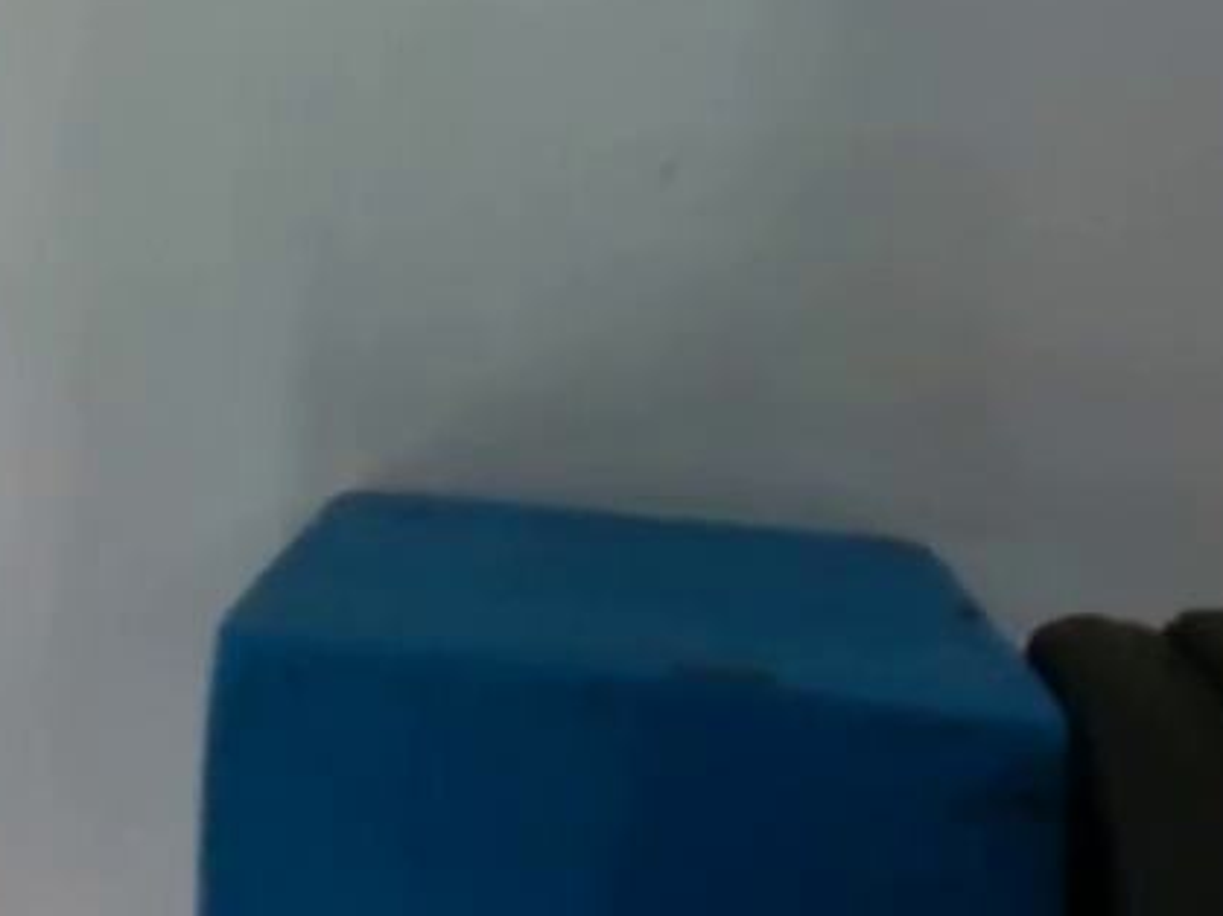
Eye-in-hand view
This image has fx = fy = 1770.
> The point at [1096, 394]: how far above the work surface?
Its height is 0 millimeters.
